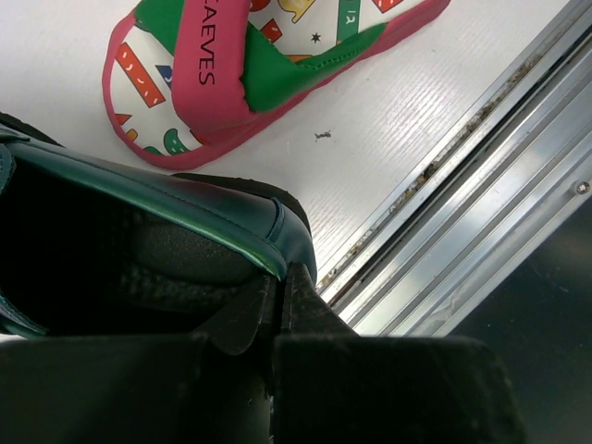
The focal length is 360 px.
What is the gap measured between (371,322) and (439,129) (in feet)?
0.56

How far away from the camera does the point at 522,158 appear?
28.7 centimetres

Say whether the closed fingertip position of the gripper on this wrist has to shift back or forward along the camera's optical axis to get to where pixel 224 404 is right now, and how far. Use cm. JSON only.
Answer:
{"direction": "back", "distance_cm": 9.9}

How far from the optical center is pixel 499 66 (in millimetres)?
268

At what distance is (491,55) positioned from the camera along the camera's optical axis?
0.872 ft

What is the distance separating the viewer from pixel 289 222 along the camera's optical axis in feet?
0.50

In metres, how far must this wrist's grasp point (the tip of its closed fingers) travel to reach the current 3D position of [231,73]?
0.10

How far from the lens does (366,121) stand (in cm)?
27.5

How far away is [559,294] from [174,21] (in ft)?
1.20

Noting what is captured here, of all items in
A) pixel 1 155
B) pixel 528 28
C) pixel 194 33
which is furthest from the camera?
pixel 528 28

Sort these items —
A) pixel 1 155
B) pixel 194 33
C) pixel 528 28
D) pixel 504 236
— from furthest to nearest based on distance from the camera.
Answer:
pixel 504 236
pixel 528 28
pixel 194 33
pixel 1 155

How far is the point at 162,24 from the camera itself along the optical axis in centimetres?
20.7

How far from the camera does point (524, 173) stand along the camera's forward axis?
0.950 feet

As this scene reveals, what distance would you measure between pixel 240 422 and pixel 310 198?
0.772 feet

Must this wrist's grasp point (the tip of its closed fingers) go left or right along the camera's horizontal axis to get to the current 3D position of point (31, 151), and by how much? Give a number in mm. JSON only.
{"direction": "left", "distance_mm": 94}

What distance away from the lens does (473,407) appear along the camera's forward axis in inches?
1.17

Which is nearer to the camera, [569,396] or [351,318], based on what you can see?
[351,318]

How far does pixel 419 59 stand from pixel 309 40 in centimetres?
9.1

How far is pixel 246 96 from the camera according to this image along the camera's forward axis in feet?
0.63

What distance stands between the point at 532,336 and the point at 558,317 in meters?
0.03

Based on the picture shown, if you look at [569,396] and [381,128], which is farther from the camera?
[569,396]

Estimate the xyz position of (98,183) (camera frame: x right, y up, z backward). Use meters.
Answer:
(-0.072, 0.016, -0.129)

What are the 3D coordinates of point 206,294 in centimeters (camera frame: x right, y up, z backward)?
(-4.5, -3.3, -17.8)

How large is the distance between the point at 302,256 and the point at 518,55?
244 millimetres

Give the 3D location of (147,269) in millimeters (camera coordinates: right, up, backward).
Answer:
(-77, -22, -183)

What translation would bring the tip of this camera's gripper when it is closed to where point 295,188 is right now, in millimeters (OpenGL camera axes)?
(3, 47, -136)

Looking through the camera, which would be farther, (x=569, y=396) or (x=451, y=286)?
(x=569, y=396)
